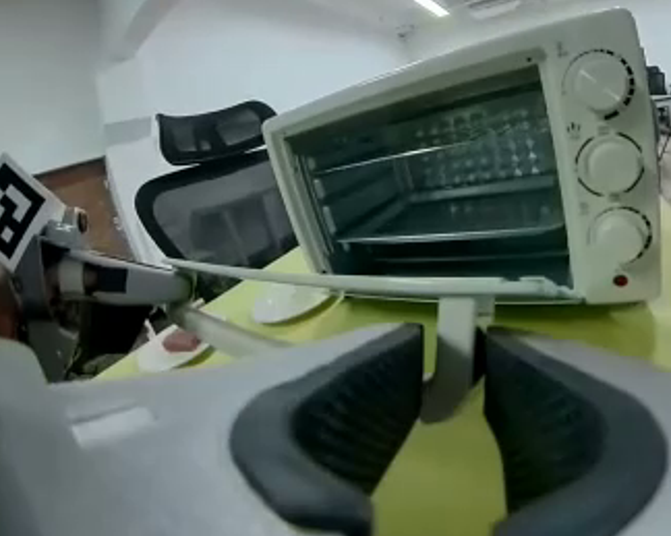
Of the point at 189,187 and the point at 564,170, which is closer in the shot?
the point at 564,170

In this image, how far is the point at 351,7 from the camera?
149.90 inches

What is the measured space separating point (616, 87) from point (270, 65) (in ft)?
13.46

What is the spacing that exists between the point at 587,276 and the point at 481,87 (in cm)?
20.5

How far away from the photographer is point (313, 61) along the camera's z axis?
378.6 centimetres

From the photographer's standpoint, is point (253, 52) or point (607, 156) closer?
point (607, 156)

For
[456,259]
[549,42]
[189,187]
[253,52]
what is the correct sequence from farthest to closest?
[253,52] > [189,187] > [456,259] > [549,42]

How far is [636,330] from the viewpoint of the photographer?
203 millimetres

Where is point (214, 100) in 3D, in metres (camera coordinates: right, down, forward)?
(-1.363, -1.621, 3.054)

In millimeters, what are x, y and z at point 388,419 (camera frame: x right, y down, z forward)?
(15, 50, 104)

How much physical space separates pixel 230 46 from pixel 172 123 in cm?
311.3

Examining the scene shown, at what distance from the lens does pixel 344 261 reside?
473 millimetres

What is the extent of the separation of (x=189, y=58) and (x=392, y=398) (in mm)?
3708

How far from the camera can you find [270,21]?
3.24 meters

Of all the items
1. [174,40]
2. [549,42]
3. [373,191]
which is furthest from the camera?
[174,40]

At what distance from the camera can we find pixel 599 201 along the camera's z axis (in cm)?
18.2

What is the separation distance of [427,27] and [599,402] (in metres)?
6.57

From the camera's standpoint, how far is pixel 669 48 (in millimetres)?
2149

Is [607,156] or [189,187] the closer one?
[607,156]

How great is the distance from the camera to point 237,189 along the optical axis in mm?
900

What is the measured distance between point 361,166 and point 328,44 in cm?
450.2

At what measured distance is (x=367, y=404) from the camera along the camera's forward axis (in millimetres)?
95

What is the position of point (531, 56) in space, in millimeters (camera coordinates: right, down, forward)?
(140, -157, 165)
